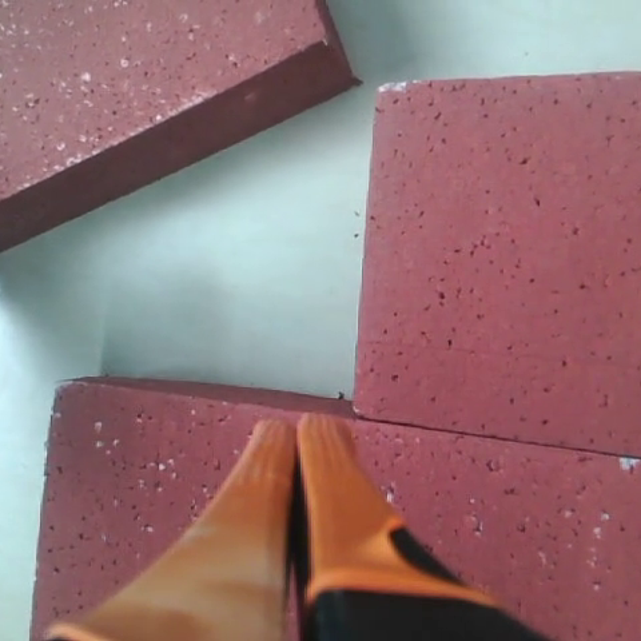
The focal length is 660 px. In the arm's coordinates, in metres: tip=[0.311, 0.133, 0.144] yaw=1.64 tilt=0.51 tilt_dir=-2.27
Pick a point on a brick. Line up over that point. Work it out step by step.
Brick: pixel (27, 114)
Going straight down, the gripper lands at: (414, 386)
Offset right in the picture ≈ -0.169 m
Offset up in the picture ≈ 0.103 m
Picture right, in the arm's axes = (cos(yaw), sin(yaw)) = (cos(1.64), sin(1.64)) = (-0.069, 0.998)
Picture up, in the arm's axes = (-sin(yaw), cos(yaw)) = (-0.998, -0.069)
Move = offset right * picture right + offset up * picture up = -0.169 * (-0.069, 0.998) + 0.103 * (-0.998, -0.069) = (-0.091, -0.176) m
Target = tip + move = (0.311, 0.133) + (-0.091, -0.176) = (0.220, -0.043) m
Length of the move = sqrt((-0.091)^2 + (-0.176)^2) = 0.198 m
Already lined up (within 0.02 m)? 0.198 >= 0.02, so no
